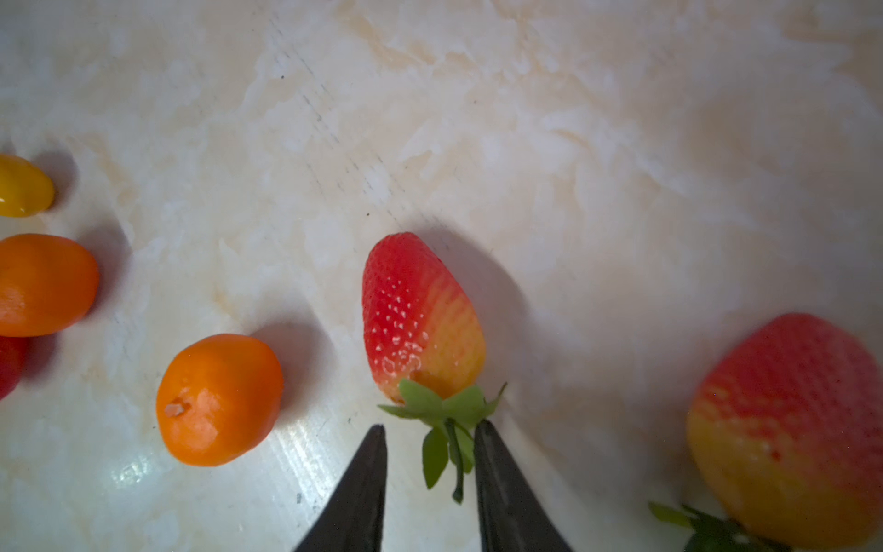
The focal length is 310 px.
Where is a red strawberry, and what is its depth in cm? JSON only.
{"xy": [424, 340], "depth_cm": 9.1}
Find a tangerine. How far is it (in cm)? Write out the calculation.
Location: (219, 395)
Endpoints: (192, 344), (246, 452)
Size in pixels = sqrt((246 - 192)^2 + (452 - 344)^2) = 121 px
True size: about 4.0 cm
Depth = focal length * true size / size in pixels = 310 * 4.0 / 121 = 10.2 cm
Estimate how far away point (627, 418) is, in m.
0.108
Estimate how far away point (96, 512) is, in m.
0.137
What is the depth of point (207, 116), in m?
0.155
